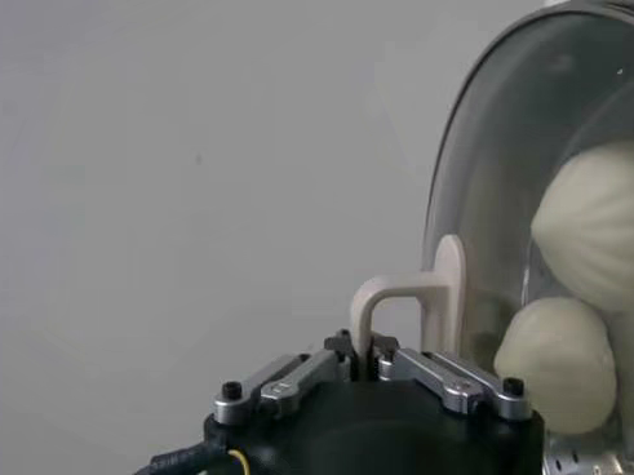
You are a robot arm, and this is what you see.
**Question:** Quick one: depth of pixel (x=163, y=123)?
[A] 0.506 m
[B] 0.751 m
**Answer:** A

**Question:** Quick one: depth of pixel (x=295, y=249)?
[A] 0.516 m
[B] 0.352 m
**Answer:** A

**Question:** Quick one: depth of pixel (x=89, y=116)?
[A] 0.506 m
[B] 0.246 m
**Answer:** A

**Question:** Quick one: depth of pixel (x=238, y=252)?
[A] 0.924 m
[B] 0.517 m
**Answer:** B

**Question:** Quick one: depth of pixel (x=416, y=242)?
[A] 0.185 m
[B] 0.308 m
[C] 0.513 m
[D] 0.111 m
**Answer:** C

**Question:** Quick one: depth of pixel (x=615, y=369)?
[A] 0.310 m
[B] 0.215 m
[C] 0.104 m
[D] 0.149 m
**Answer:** B

